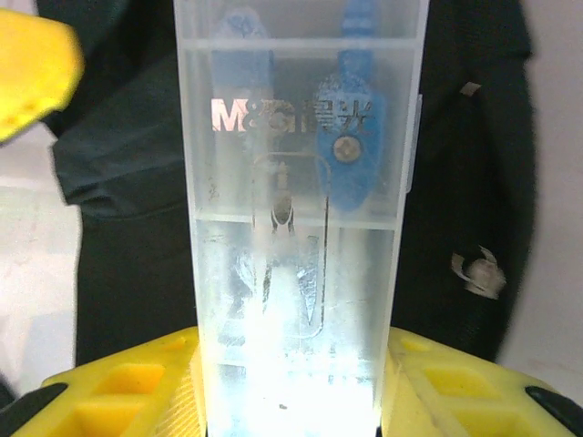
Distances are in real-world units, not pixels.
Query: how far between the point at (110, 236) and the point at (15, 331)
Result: 12.1 inches
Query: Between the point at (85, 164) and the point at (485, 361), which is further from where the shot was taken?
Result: the point at (85, 164)
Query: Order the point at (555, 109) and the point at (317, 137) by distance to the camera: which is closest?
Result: the point at (317, 137)
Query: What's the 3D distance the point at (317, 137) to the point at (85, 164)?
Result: 8.4 inches
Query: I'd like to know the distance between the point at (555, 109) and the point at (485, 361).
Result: 5.3 inches
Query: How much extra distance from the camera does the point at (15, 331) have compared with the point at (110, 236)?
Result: 7.2 inches
